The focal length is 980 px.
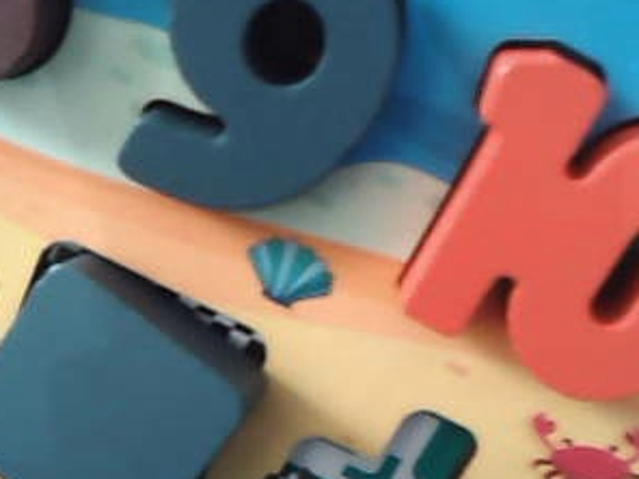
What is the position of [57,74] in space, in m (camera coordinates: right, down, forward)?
(-0.035, -0.022, 0.135)

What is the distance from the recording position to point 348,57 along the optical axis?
124 mm

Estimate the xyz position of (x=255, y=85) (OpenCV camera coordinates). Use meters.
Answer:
(-0.008, -0.019, 0.126)

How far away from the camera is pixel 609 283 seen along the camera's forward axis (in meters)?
0.137

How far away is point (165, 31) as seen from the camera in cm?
13.2

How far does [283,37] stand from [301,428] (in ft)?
0.191

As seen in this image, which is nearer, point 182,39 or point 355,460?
point 182,39

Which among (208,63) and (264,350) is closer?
(208,63)

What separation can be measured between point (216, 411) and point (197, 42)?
49mm

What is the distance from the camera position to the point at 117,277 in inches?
5.55

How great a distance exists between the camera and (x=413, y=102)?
13.2cm

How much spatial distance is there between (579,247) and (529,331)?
0.014 meters

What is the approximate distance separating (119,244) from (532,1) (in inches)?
2.57

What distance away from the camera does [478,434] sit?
14.7cm

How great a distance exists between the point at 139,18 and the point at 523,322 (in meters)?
0.065

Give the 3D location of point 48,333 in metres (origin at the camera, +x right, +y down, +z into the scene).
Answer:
(-0.038, 0.013, 0.137)

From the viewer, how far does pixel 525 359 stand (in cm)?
13.5

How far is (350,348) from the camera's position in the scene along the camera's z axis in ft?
0.472

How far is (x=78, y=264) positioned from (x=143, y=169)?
18mm

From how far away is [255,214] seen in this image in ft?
0.455
